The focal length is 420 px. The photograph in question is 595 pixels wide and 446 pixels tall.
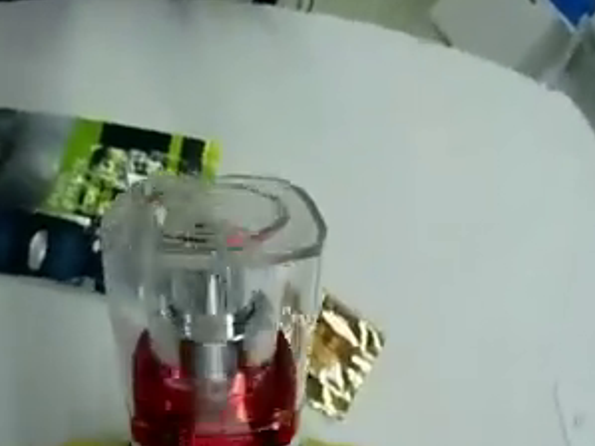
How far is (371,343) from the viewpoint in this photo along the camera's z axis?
0.800ft

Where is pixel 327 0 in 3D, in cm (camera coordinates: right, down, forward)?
(21.8, -127.2, 219.5)

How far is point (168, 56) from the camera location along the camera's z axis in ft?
1.037

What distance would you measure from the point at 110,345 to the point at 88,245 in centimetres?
5.6

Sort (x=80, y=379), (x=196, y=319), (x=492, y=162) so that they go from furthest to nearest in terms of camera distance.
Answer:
1. (x=492, y=162)
2. (x=80, y=379)
3. (x=196, y=319)

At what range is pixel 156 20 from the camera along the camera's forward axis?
1.115 ft

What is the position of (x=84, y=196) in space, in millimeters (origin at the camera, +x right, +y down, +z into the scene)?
(-120, -17, 218)

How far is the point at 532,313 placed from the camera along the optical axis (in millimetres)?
327

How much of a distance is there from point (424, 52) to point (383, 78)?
0.464ft

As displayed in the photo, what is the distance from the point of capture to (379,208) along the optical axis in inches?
12.21

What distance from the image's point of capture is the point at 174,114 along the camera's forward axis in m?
0.283

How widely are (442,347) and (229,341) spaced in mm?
229

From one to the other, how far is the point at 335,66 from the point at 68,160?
27.2 cm

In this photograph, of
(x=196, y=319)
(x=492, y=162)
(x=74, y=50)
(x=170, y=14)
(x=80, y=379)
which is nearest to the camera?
(x=196, y=319)

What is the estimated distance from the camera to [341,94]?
37.3 centimetres

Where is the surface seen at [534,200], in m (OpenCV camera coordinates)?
(0.273, -0.030, 0.428)

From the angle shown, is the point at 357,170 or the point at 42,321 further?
the point at 357,170

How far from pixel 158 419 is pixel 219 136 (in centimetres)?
23.3

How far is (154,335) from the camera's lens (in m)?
0.077

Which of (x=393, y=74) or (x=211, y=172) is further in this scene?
(x=393, y=74)

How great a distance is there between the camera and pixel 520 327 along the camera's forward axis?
12.23 inches

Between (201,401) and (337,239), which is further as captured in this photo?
(337,239)

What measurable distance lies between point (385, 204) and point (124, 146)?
7.47 inches
